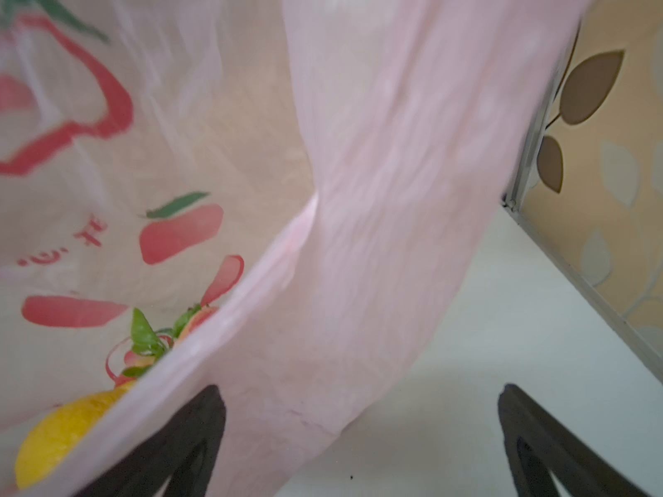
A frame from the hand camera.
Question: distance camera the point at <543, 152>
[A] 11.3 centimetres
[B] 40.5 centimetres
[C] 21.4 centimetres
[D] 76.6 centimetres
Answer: [B]

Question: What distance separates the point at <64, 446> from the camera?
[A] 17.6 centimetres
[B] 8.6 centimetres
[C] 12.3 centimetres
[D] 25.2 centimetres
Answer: [A]

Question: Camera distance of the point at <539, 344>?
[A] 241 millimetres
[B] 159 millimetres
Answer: [A]

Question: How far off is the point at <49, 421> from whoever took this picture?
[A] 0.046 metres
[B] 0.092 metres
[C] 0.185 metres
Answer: [C]

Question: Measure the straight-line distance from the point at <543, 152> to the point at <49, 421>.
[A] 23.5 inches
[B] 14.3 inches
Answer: [A]

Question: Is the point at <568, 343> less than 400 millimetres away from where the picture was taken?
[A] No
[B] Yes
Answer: [B]

